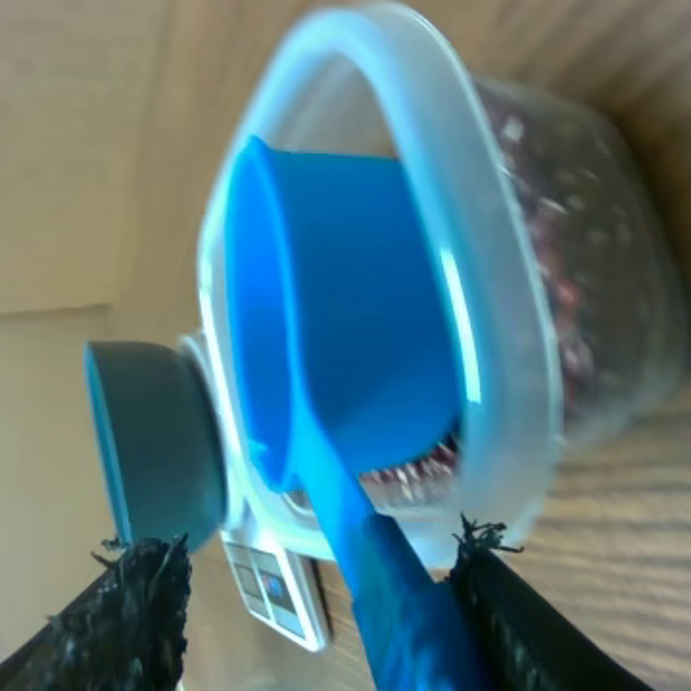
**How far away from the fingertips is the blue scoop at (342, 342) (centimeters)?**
About 4.7 centimeters straight-line.

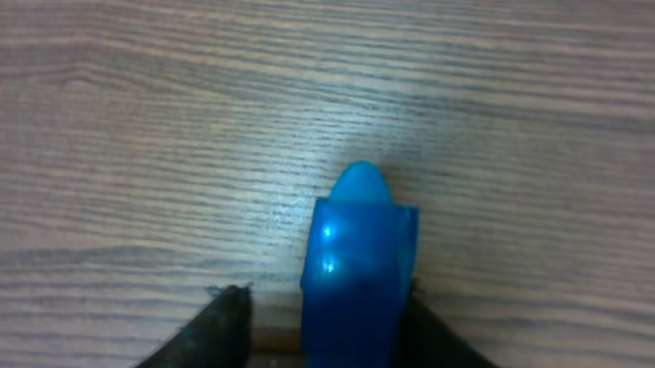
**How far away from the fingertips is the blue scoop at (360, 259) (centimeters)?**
About 3.0 centimeters straight-line.

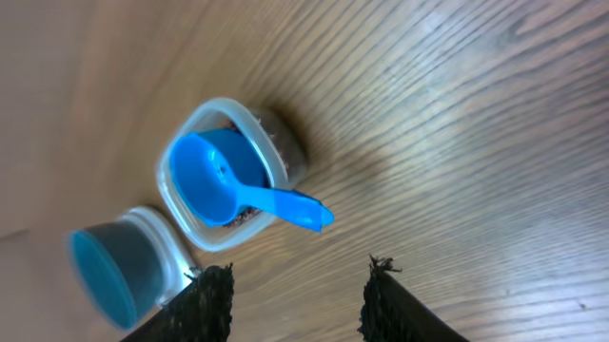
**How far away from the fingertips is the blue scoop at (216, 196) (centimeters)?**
About 23.4 centimeters straight-line.

